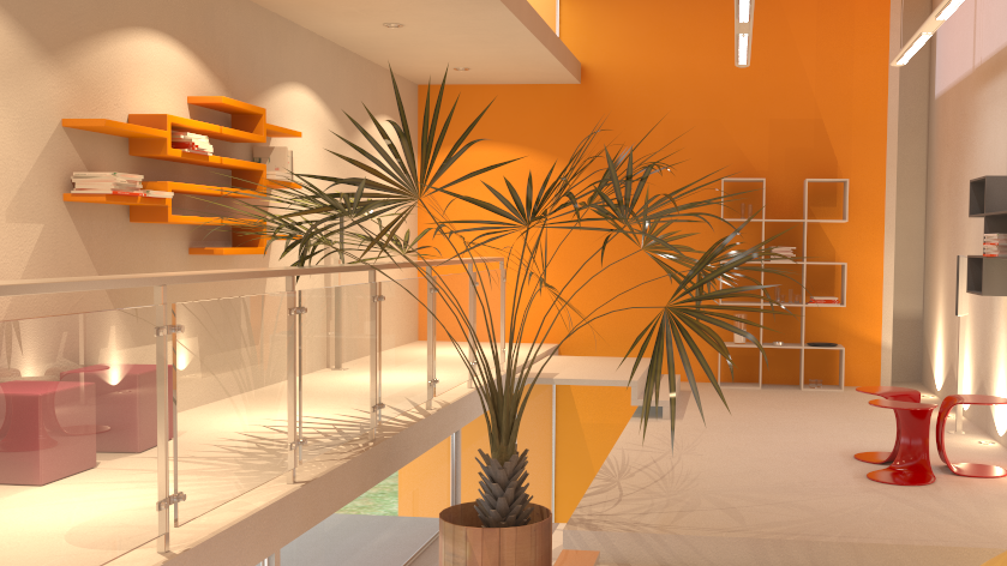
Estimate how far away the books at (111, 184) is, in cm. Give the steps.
Endpoints: (73, 184), (141, 184)
Actual size ≈ 33.7 cm
Size in the image = 141 - 73 = 68 px
Focal length ≈ 1060 px
Depth = focal length · actual size / size in the image = 1060 · 33.7 / 68 = 525.3 cm
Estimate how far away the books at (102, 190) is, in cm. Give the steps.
Endpoints: (72, 190), (142, 189)
Actual size ≈ 34.6 cm
Size in the image = √((142 - 72)² + (190 - 189)²) = 70 px
Depth = focal length · actual size / size in the image = 1060 · 34.6 / 70 = 523.9 cm
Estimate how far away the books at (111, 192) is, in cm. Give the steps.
Endpoints: (71, 192), (143, 193)
Actual size ≈ 35.2 cm
Size in the image = √((143 - 71)² + (193 - 192)²) = 72 px
Depth = focal length · actual size / size in the image = 1060 · 35.2 / 72 = 518.2 cm
